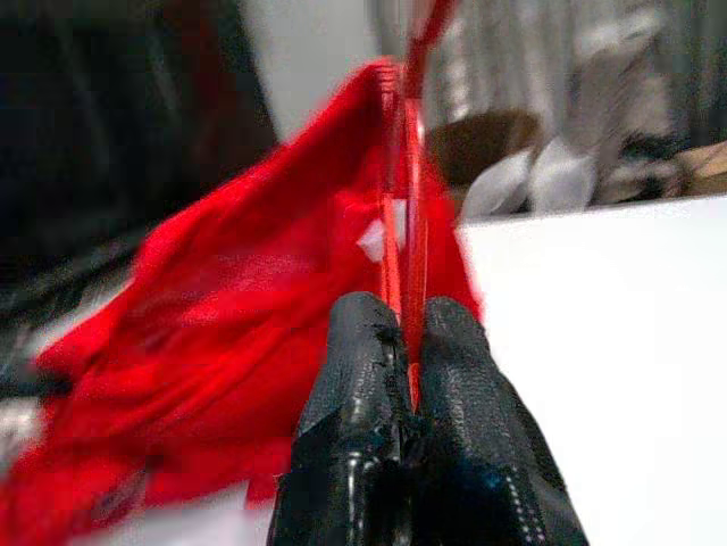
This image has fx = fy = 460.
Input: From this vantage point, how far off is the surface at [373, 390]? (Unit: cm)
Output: 6.4 centimetres
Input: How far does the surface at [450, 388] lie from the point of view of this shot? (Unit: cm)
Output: 6.6 centimetres
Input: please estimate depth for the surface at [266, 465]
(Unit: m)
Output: 0.303 metres
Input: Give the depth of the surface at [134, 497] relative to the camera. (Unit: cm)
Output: 30.0 centimetres
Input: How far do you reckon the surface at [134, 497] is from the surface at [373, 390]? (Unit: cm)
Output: 31.1 centimetres
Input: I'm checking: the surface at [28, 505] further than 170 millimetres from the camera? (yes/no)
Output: Yes
